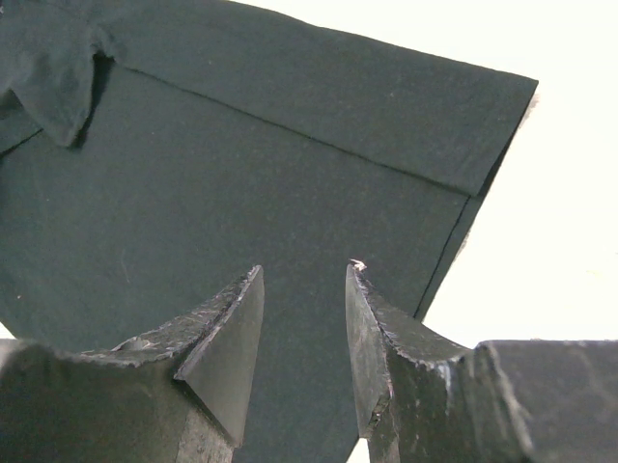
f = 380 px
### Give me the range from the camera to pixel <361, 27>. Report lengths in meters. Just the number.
0.337

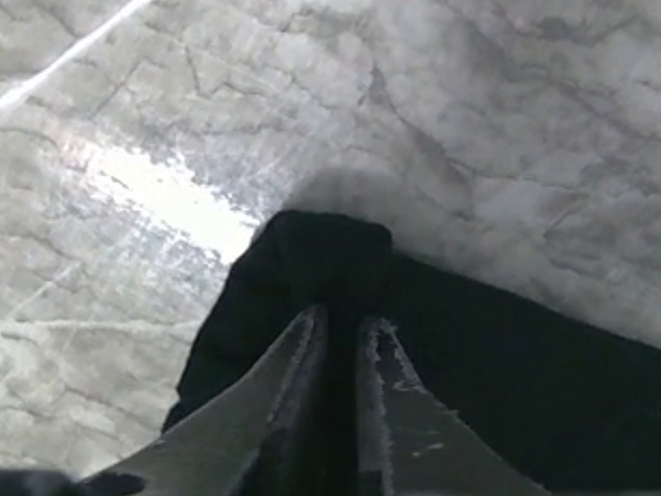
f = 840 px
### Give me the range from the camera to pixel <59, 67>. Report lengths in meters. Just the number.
0.160

